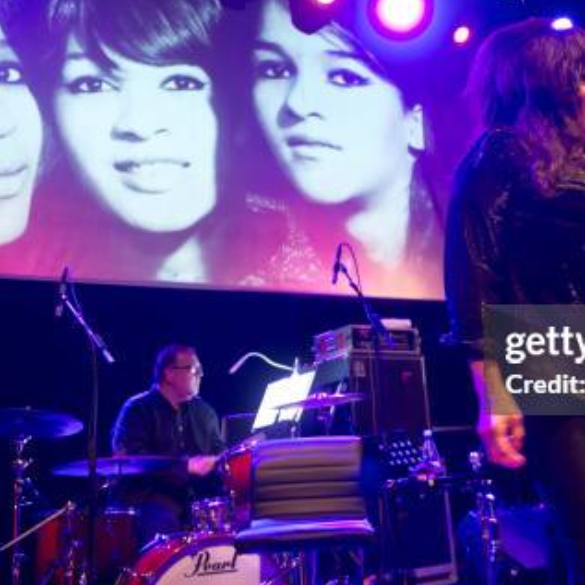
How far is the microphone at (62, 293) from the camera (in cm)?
391.6
